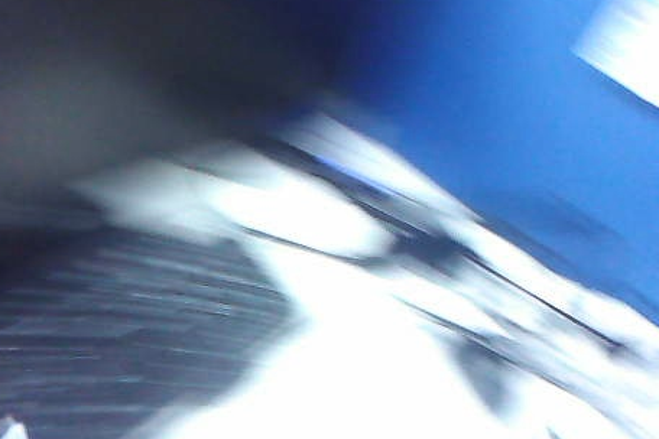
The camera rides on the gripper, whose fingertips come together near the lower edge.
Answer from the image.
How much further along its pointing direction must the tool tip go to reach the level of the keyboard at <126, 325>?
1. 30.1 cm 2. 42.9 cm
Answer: 1
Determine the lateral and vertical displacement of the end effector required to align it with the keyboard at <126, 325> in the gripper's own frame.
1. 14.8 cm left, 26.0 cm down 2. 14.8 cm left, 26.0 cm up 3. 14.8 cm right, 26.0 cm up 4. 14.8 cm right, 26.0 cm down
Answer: 1
